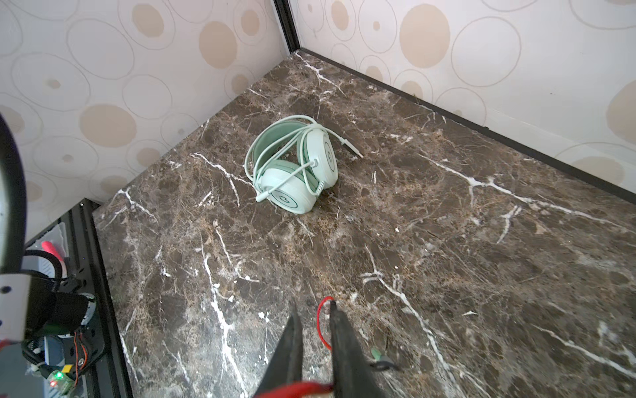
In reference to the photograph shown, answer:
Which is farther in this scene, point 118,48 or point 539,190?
point 118,48

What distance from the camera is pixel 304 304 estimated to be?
1.131 feet

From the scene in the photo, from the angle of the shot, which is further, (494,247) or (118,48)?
(118,48)

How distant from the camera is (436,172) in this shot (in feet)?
1.296

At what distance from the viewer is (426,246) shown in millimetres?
342

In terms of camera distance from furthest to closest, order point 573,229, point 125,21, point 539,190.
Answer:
point 125,21 > point 539,190 > point 573,229

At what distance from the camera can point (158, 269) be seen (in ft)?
1.430

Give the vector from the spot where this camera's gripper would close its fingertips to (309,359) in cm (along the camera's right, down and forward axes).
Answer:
(-1.0, 16.2, 21.6)

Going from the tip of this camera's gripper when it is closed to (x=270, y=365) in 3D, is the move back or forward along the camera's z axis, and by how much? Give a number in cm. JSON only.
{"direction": "back", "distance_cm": 2.9}

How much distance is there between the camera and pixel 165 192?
0.531 meters

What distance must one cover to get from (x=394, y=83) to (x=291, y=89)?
263mm

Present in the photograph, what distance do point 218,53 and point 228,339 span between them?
65.4 cm

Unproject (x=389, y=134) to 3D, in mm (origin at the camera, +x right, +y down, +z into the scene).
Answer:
(148, -118, 458)

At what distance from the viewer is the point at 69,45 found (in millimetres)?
440

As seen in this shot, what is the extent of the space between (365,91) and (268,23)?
381mm

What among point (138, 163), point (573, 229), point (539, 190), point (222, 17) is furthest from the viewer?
point (138, 163)

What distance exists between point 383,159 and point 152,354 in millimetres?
507

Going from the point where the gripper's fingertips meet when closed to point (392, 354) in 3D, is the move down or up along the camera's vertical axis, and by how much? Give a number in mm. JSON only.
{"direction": "down", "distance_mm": 144}

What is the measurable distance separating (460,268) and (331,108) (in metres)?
0.400

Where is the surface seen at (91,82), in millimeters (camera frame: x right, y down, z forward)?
(-493, -232, 487)

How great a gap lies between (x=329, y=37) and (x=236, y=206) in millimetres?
492

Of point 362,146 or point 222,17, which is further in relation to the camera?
point 222,17

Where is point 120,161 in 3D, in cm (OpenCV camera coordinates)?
(-52.9, -8.8, 59.9)

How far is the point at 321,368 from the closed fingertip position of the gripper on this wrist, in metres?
0.267

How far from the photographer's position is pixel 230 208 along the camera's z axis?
464 millimetres

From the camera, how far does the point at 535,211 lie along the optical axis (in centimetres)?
33.1

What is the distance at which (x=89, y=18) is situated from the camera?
1.440 feet
